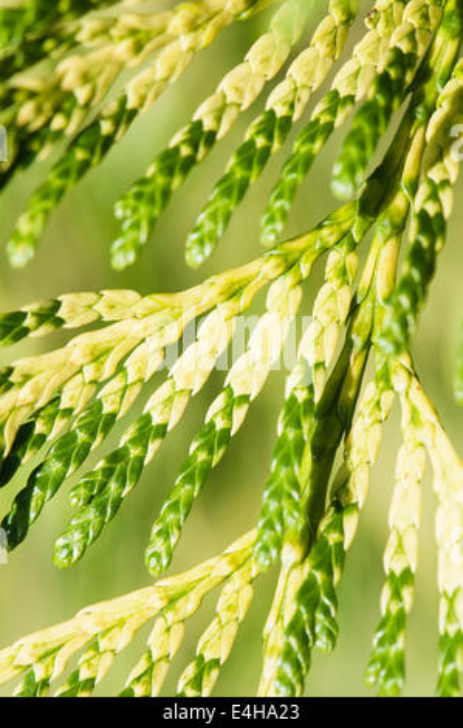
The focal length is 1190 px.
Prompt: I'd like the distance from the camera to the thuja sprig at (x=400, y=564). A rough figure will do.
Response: It's 0.10 metres away.

